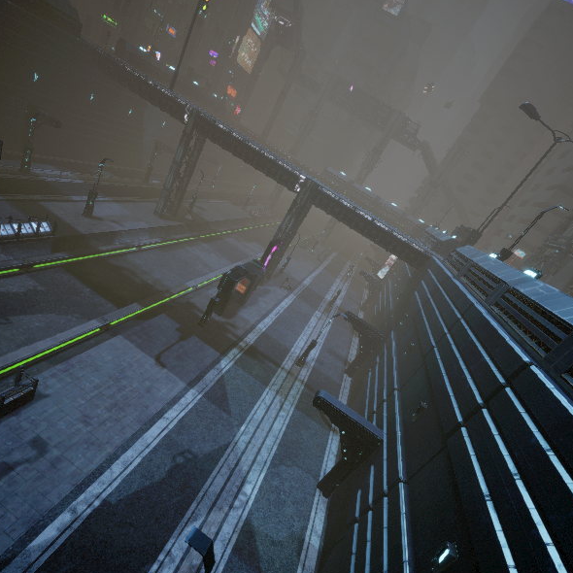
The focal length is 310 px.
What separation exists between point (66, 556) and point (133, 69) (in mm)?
38009

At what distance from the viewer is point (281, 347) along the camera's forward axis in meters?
25.7

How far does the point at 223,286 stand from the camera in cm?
2328

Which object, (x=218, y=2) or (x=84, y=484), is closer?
(x=84, y=484)

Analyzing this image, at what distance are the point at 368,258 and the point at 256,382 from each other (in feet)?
126

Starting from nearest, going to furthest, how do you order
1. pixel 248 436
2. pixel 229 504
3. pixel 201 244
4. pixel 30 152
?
pixel 229 504
pixel 248 436
pixel 30 152
pixel 201 244

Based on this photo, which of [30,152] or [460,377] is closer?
[460,377]

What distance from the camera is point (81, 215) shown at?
1070 inches

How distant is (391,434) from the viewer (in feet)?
45.5

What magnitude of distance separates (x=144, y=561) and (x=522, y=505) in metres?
11.6

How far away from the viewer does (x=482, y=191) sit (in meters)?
75.2

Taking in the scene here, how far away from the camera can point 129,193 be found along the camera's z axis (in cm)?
3678

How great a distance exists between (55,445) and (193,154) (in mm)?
29964

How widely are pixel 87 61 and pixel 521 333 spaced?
43323 millimetres

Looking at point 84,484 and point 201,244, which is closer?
point 84,484

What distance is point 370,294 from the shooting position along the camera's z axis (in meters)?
43.0

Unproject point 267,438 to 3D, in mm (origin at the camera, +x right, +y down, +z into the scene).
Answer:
(-1070, 8535, 17276)

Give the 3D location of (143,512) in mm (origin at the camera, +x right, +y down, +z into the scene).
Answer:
(-5392, 8501, 11512)

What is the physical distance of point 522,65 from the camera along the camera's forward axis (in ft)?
226

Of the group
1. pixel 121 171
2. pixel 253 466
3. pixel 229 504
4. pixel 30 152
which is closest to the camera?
pixel 229 504

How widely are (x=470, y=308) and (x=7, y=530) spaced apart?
19.1 m

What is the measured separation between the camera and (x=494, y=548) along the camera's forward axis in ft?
21.5

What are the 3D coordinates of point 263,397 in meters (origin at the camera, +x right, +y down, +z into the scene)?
(-1.47, 7.13, 19.77)
